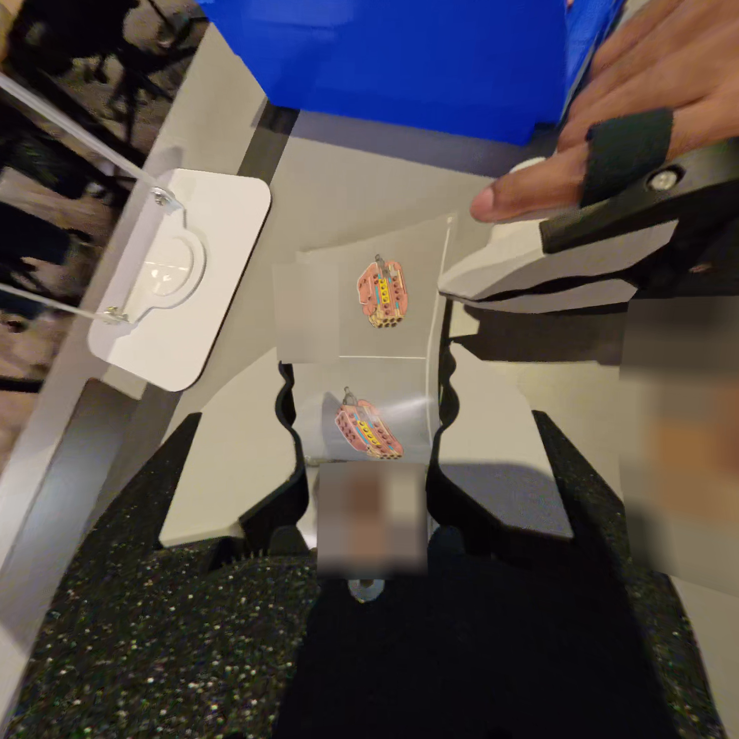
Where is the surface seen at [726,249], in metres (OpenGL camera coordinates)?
(0.129, 0.043, -0.112)

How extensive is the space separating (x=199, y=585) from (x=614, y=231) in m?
0.154

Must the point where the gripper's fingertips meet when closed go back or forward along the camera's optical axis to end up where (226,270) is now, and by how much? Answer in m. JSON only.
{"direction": "forward", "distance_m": 0.158}

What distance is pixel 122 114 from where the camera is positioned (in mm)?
1701

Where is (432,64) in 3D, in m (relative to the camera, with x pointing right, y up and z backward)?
(0.043, 0.208, -0.212)

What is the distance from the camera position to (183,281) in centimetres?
30.8

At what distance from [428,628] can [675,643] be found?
0.123 ft

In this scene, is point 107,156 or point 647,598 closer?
point 647,598

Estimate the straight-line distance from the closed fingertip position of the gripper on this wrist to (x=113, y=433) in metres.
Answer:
0.315

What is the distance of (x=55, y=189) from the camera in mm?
1540

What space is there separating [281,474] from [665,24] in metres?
0.208

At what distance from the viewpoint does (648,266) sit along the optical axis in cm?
14.2

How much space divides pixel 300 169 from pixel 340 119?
0.202 feet

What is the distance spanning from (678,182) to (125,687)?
0.558 ft

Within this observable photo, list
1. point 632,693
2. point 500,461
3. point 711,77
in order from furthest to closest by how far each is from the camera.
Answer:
point 711,77 → point 500,461 → point 632,693

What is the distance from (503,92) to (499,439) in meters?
0.250

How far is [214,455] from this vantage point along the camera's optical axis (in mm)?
76

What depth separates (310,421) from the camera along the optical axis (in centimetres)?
22.8

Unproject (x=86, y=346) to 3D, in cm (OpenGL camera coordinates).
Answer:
(-31.6, 2.6, -34.6)

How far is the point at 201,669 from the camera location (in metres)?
0.041

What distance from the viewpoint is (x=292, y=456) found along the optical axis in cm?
7.6

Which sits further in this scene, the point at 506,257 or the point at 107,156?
the point at 107,156

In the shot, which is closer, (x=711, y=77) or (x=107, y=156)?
(x=711, y=77)

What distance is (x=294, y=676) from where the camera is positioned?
0.041 meters

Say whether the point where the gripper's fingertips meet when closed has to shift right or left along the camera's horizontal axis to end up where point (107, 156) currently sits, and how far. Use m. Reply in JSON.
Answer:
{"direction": "left", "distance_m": 0.240}

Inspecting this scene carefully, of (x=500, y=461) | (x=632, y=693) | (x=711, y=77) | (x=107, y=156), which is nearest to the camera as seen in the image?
(x=632, y=693)

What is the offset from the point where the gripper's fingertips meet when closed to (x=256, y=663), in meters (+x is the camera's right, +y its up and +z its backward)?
(-0.014, -0.049, 0.103)
